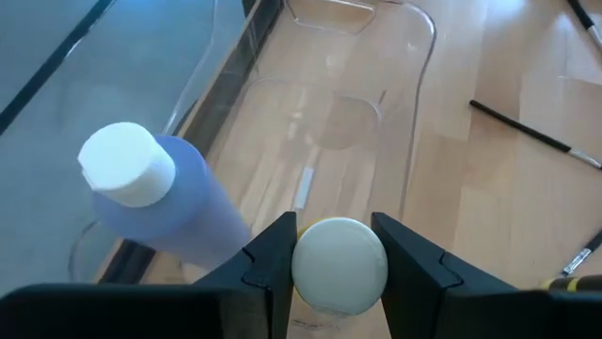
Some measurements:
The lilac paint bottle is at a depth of 4.8 in.
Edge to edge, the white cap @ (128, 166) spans 1.3 in.
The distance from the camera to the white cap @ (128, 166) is 4.2 in.
